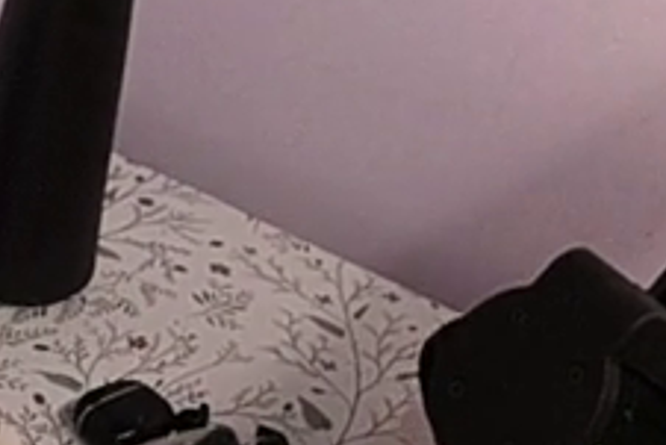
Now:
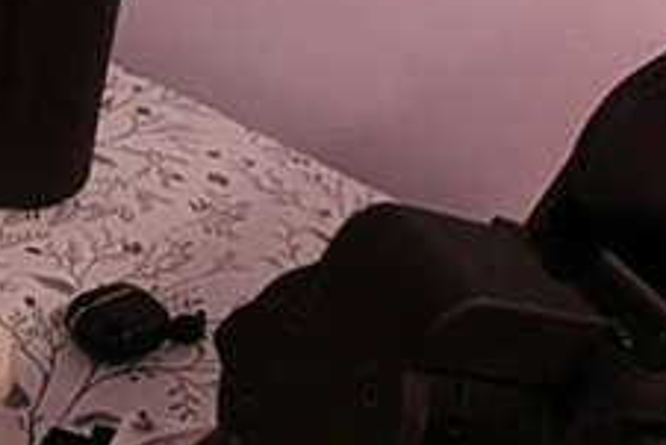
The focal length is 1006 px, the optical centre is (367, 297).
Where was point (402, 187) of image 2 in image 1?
[401, 268]
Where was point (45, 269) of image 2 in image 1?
[53, 366]
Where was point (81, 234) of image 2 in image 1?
[87, 329]
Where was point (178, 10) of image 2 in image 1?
[178, 98]
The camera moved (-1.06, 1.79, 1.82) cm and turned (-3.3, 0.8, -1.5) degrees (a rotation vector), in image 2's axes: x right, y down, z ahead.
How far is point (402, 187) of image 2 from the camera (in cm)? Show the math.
Same point in image 1: (401, 268)
Lens distortion: small
Corrected for the turn = (401, 268) rotated by (3.3, -0.8, 1.5) degrees = (389, 211)
Disparity in y = 211 - 187 = 24 px
Pixels from centre = 211 - 297 = -86 px
Depth = (focal length * move down - pixels from centre * move ahead) / disparity = (1006 * 1.79 - (-86) * 1.82) / 24 = (1800.74 - (-156.52)) / 24 = 1957.26 / 24 = 81.6 cm
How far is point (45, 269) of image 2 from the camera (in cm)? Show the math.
Same point in image 1: (53, 366)
Lens distortion: too large to triangulate
Depth: about 54.9 cm
